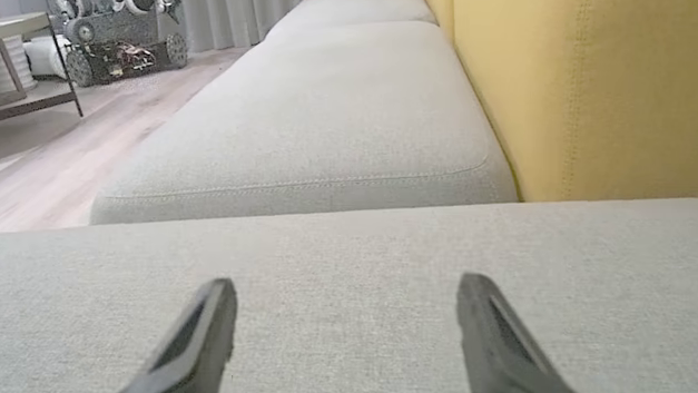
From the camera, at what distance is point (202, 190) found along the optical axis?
69.2 centimetres

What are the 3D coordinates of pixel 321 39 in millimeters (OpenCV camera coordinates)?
(-69, -380, 1382)

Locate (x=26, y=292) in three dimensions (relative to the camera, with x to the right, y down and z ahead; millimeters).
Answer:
(-250, 74, 412)

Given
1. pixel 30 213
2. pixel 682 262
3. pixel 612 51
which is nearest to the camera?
pixel 682 262

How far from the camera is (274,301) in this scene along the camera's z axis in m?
0.357

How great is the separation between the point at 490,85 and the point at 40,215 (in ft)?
4.253

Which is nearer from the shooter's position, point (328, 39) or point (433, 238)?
point (433, 238)

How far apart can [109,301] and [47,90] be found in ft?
10.811

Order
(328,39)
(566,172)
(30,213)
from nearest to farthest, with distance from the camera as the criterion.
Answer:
(566,172), (328,39), (30,213)

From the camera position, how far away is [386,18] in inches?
69.32

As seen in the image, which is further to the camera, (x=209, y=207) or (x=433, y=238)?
(x=209, y=207)

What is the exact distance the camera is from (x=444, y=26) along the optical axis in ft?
5.692

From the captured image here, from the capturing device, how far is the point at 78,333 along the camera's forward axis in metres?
0.349

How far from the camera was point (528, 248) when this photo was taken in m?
0.396

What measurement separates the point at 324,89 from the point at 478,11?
1.236 ft

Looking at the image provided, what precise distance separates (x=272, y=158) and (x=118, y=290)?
0.343 m

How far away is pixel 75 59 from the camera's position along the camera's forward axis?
3.253m

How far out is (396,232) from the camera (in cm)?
44.3

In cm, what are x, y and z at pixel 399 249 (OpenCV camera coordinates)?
(3.7, 4.0, 40.9)

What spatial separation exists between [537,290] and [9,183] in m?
1.957

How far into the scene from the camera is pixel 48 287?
0.415 m

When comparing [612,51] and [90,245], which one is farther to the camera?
[612,51]

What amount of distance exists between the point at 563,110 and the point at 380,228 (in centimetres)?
27.0
